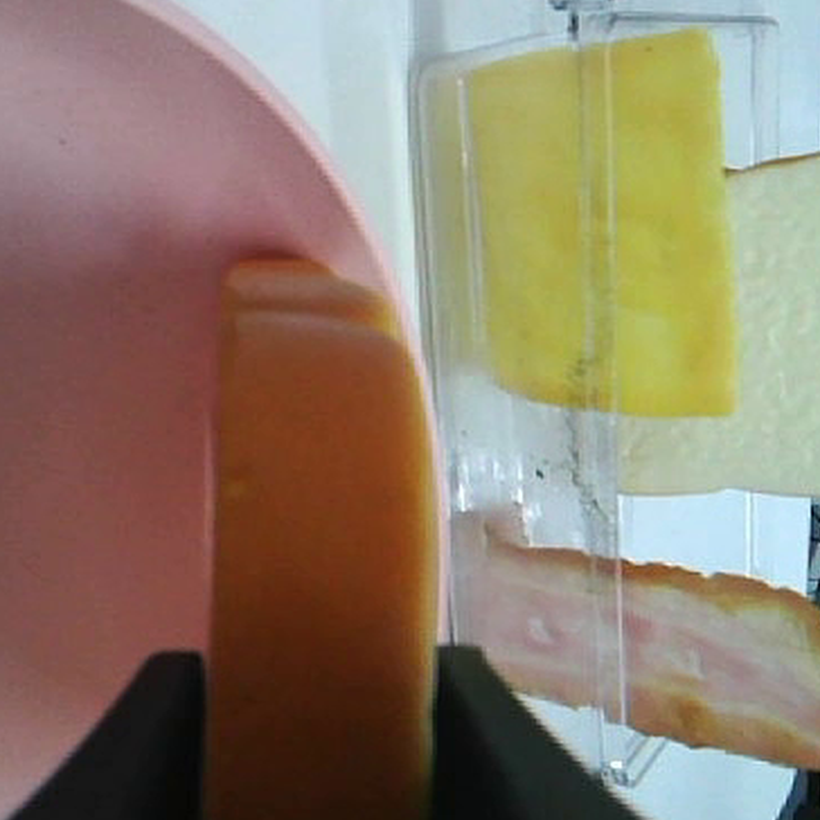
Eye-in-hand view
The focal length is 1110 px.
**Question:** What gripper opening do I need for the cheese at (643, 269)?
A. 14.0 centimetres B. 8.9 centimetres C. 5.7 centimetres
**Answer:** C. 5.7 centimetres

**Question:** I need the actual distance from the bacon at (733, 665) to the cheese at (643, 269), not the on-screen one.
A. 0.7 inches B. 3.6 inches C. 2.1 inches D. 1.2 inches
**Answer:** B. 3.6 inches

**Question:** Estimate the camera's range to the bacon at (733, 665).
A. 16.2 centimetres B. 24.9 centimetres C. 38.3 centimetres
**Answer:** B. 24.9 centimetres

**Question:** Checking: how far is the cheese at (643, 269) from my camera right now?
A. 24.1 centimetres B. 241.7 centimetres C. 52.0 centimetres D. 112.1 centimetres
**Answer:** A. 24.1 centimetres

